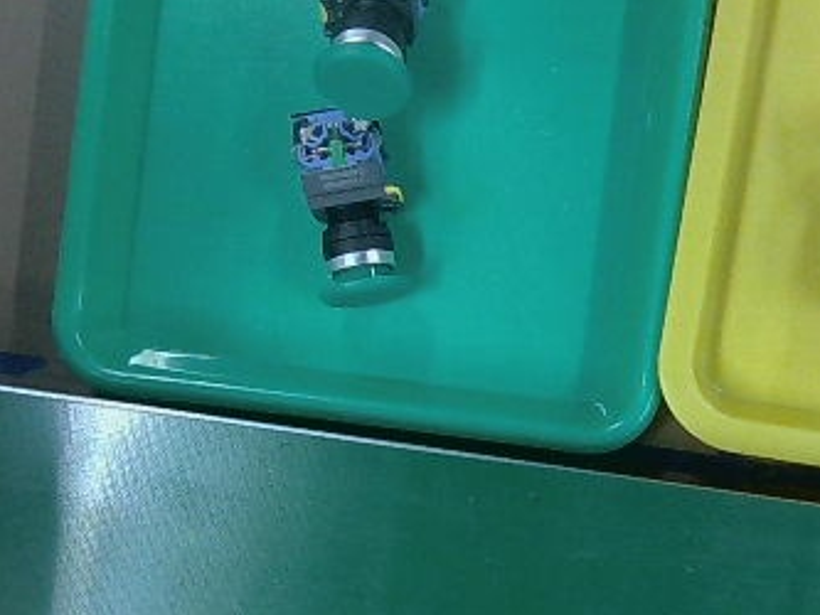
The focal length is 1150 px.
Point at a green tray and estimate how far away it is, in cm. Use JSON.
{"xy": [535, 148], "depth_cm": 49.8}
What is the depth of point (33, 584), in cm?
43.5
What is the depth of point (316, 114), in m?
0.470
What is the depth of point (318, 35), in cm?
49.4
